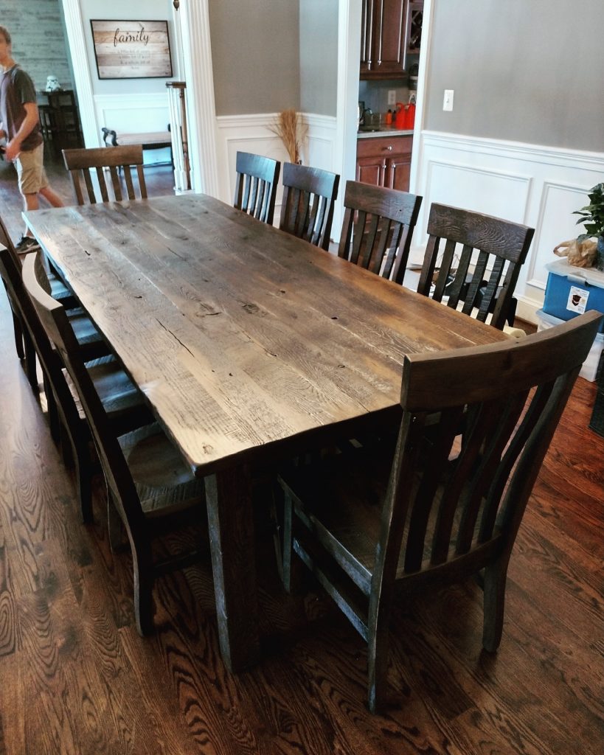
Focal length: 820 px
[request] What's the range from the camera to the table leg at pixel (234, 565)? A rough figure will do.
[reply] About 218 centimetres.
